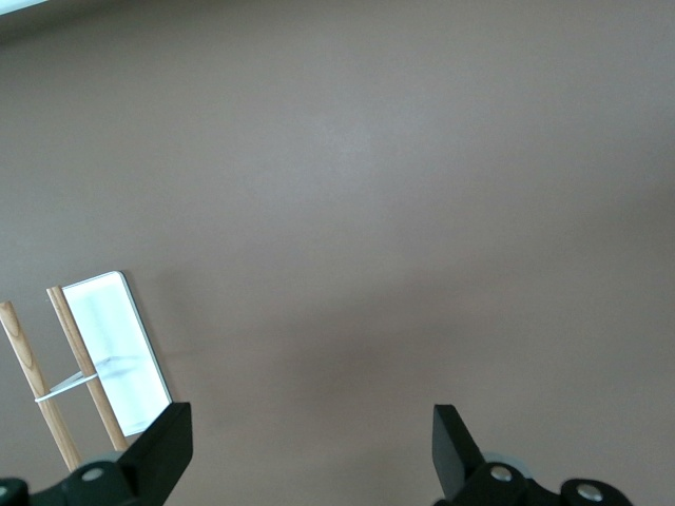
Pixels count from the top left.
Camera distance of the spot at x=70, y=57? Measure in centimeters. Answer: 55.1 centimeters
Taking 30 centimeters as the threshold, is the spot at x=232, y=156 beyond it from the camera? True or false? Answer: true
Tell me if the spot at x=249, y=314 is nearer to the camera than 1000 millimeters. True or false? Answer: true
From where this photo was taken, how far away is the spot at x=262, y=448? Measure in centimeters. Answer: 61.1 centimeters
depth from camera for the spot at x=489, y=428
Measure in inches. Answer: 23.4 inches
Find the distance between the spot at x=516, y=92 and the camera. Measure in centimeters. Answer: 53.7 centimeters
